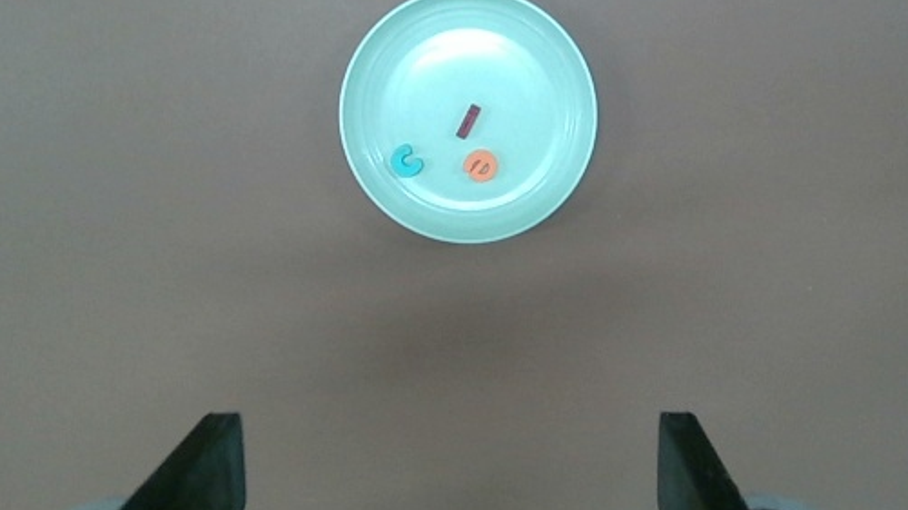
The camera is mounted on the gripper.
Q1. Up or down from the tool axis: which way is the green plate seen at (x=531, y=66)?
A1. Up

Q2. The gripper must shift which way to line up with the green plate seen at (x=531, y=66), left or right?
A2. Right

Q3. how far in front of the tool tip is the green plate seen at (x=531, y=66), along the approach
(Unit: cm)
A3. 40.2 centimeters

